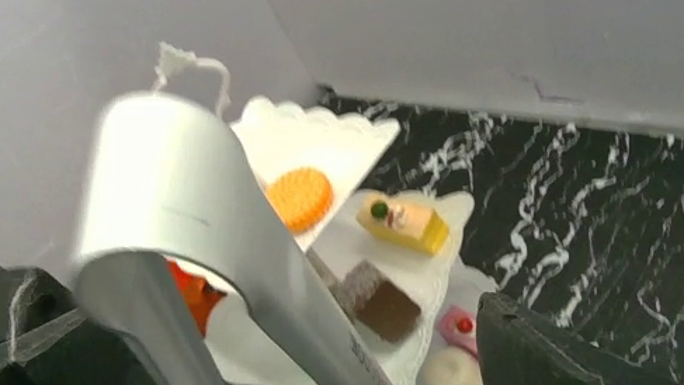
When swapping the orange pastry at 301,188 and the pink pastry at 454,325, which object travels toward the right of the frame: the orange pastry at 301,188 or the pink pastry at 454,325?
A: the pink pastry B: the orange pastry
B

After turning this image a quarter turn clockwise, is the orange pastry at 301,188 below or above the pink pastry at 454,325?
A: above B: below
A

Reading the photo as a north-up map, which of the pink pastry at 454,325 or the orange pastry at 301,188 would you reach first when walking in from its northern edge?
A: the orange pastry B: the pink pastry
A

